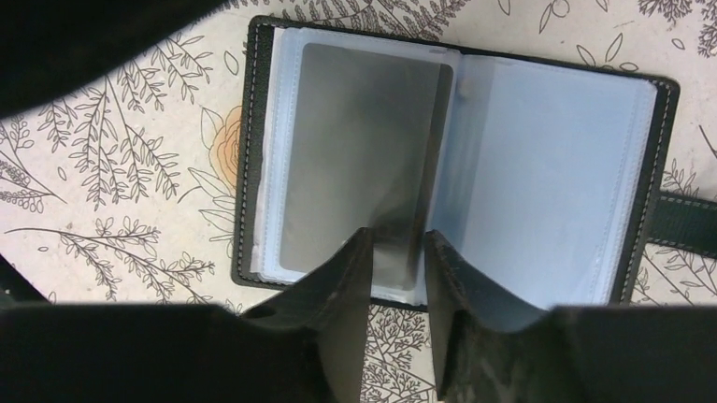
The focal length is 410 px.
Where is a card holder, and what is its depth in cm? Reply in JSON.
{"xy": [535, 133], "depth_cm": 15.2}
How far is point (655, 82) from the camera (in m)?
0.15
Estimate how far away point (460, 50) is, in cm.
14.9
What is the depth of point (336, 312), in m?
0.07
